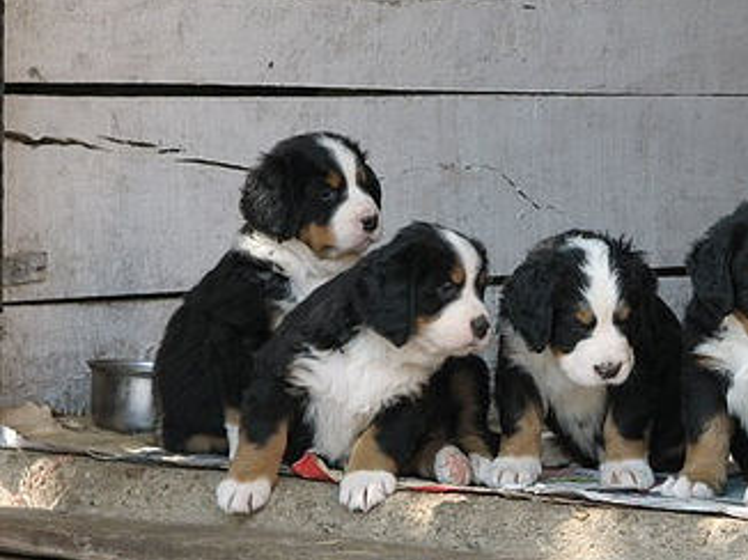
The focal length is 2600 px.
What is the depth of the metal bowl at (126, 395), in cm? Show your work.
Opposite edges: (121, 357), (121, 433)
True size ≈ 21.0 cm
Apparent size = 433 - 357 = 76 px
Depth = focal length * true size / apparent size = 2600 * 21.0 / 76 = 718.4 cm
